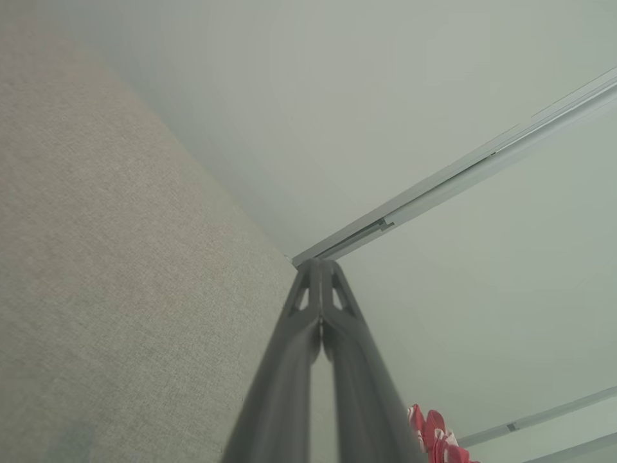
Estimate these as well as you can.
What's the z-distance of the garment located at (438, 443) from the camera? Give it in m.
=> 0.467 m
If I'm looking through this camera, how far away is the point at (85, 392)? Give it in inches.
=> 6.1 in
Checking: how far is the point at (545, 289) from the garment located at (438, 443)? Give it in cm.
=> 59.3 cm
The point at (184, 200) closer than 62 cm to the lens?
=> Yes
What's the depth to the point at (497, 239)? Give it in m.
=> 0.761 m
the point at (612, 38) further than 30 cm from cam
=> Yes
